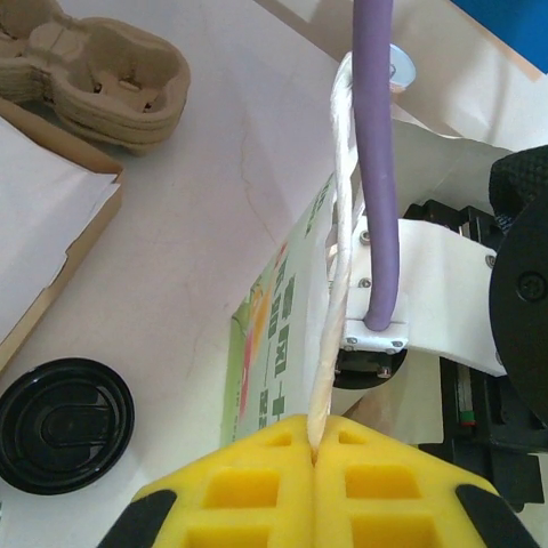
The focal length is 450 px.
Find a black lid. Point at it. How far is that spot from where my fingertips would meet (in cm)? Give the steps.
Where the fingertips would meet: pixel (316, 440), depth ≈ 9.4 cm
Black lid: pixel (61, 425), depth ≈ 31.6 cm
Ahead = object depth - fingertip depth = 31.6 - 9.4 = 22.2 cm
Right of the fingertips ≈ -17.7 cm
Down from the fingertips ≈ 7.3 cm
Total distance = √(ahead² + right² + down²) = √(22.2² + (-17.7)² + 7.3²) = 29.3 cm
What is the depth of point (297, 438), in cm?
8.1
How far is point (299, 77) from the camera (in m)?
0.586
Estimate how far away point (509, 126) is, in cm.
65.9
